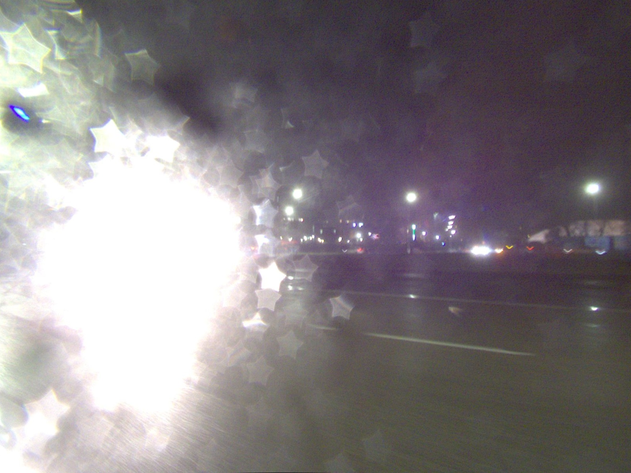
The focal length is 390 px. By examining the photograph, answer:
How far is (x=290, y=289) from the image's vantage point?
40.8ft

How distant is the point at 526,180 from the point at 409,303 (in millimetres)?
24612

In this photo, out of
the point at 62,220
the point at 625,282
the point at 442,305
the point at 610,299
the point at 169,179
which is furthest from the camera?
the point at 62,220

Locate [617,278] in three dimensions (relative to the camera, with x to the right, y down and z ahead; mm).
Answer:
(9742, 1318, 13521)

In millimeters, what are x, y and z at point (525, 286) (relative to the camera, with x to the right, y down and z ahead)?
(6358, 1479, 12509)

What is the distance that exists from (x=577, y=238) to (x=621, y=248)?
6760 mm

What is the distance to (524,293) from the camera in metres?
10.8

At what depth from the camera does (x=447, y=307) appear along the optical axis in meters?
8.76

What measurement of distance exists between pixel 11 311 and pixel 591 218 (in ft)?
292

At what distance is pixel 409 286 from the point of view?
1249 cm

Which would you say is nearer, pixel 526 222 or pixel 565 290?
pixel 565 290

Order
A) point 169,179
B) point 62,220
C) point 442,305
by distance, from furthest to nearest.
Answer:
point 62,220
point 169,179
point 442,305

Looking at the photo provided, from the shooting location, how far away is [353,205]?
261 feet

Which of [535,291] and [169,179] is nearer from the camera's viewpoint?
[535,291]

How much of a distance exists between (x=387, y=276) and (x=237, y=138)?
13.8 meters

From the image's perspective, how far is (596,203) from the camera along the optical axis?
3039 inches

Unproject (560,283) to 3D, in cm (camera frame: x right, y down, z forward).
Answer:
(751, 140, 1277)

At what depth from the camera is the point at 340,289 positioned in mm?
12309

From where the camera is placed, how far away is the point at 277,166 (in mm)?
26837

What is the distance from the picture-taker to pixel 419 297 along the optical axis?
10.2 metres

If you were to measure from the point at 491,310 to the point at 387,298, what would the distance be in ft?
8.25

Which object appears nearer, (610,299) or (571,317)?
(571,317)

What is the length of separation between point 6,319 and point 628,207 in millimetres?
25908
